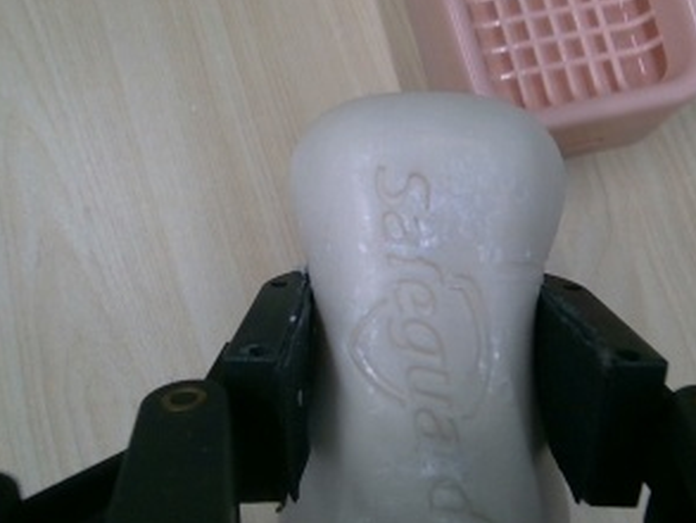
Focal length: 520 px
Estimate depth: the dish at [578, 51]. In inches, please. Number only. 7
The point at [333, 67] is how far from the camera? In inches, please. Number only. 7
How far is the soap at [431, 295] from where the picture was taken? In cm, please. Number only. 7
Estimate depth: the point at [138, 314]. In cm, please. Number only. 17
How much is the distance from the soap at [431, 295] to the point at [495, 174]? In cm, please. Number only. 2
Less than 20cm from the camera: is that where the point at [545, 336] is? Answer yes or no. yes
